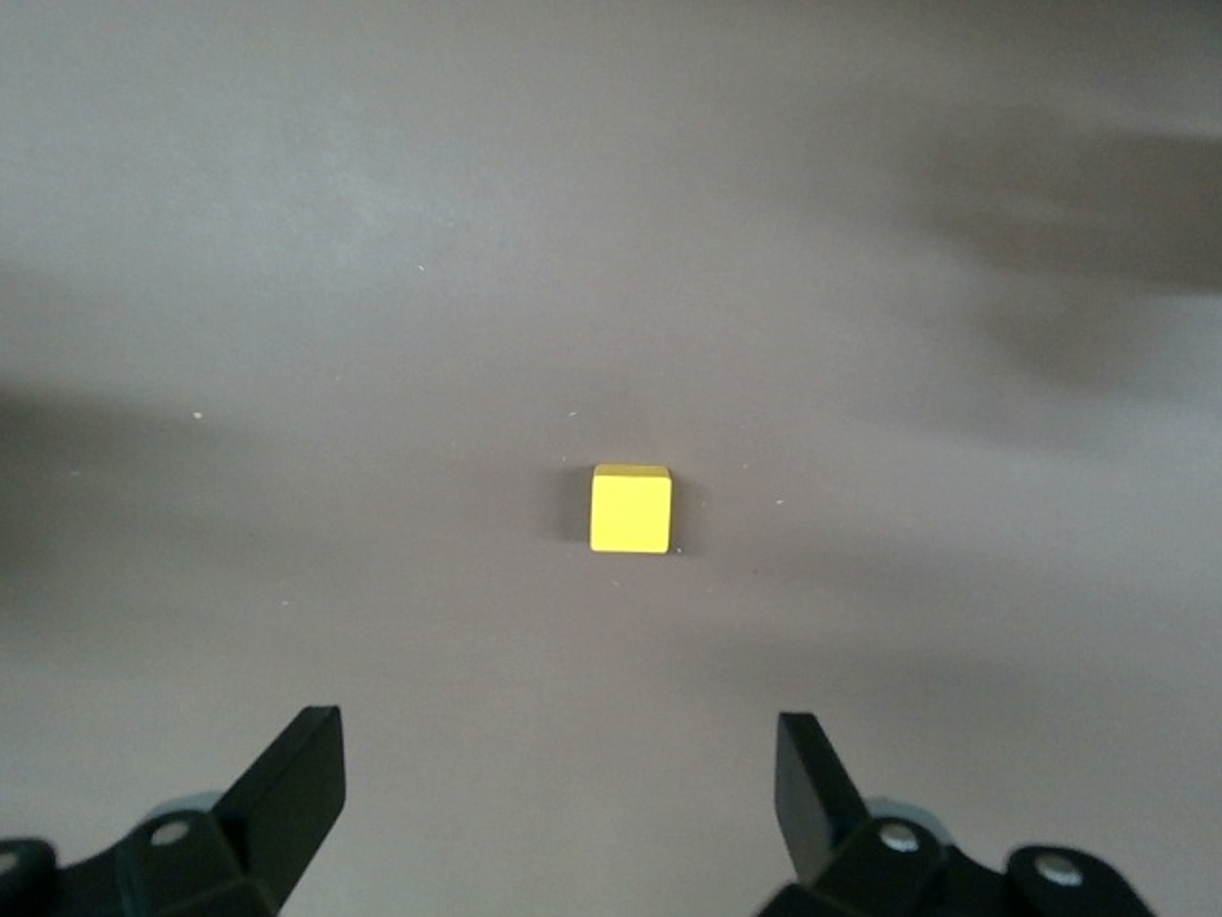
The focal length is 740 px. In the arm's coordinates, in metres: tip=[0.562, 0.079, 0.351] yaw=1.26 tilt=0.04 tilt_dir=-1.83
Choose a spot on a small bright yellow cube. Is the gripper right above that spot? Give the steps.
Small bright yellow cube: pixel (631, 511)
Going straight down, the gripper lands at: (614, 499)
Offset right in the picture ≈ 0.011 m
Offset up in the picture ≈ -0.007 m
Picture right, in the arm's axes = (cos(yaw), sin(yaw)) = (cos(1.26), sin(1.26)) = (0.306, 0.952)
Picture up, in the arm's axes = (-sin(yaw), cos(yaw)) = (-0.952, 0.306)
Move = offset right · picture right + offset up · picture up = 0.011 · (0.306, 0.952) + (-0.007) · (-0.952, 0.306) = (0.010, 0.008) m
Target = tip + move = (0.562, 0.079) + (0.010, 0.008) = (0.572, 0.087) m
Length of the move = √(0.010² + 0.008²) = 0.013 m
Lined up (within 0.02 m)? 0.013 < 0.02, so yes
